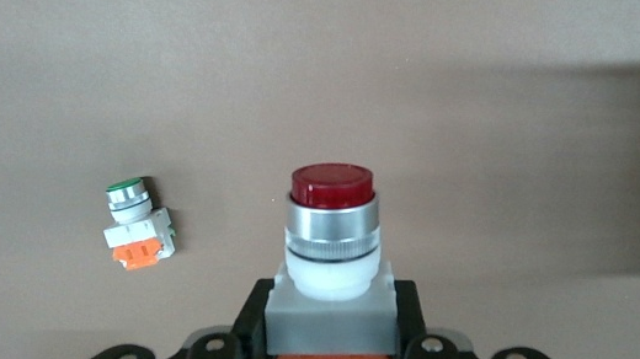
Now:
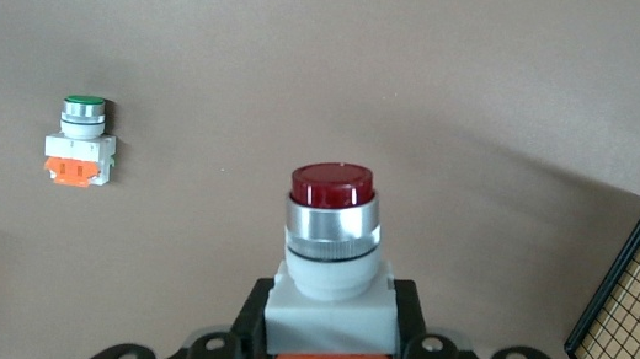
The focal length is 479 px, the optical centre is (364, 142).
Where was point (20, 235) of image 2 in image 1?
[122, 328]
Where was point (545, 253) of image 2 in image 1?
[631, 157]
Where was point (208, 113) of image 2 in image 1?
[238, 152]
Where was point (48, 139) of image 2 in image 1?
[106, 232]
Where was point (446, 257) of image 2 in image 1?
[526, 201]
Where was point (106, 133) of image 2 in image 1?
[155, 207]
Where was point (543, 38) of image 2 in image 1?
out of view
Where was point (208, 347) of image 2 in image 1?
on the gripper
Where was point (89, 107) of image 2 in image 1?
[129, 189]
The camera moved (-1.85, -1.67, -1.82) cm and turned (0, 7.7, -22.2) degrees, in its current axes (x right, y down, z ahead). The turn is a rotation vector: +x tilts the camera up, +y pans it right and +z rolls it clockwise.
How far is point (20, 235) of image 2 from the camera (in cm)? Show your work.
Match in image 1: (122, 328)
Lens distortion: small
Corrected for the turn = (122, 328) rotated by (0, -7.7, 22.2) degrees = (-23, 217)
Parallax in x = -23 - 20 = -43 px
Pixels from centre = -23 - 364 = -387 px
Depth = (focal length * move right - pixels from centre * move ahead) / parallax = (479 * (-1.85) - (-387) * (-1.82)) / (-43) = (-886.15 - 704.34) / (-43) = -1590.49 / (-43) = 37.0 cm
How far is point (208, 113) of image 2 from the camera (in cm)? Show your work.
Match in image 1: (238, 152)
Lens distortion: small
Corrected for the turn = (238, 152) rotated by (0, -7.7, 22.2) degrees = (174, 89)
Parallax in x = 174 - 208 = -34 px
Pixels from centre = 174 - 364 = -190 px
Depth = (focal length * move right - pixels from centre * move ahead) / parallax = (479 * (-1.85) - (-190) * (-1.82)) / (-34) = (-886.15 - 345.8) / (-34) = -1231.95 / (-34) = 36.2 cm
